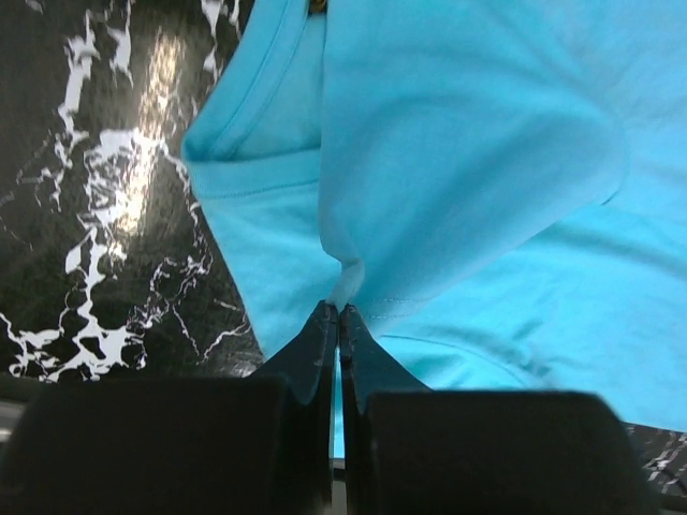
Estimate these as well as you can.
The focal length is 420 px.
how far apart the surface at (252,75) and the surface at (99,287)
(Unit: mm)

I'd say 136 mm.

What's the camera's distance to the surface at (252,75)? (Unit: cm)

The camera is 18.7 cm from the surface at (252,75).

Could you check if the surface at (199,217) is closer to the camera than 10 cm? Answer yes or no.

No

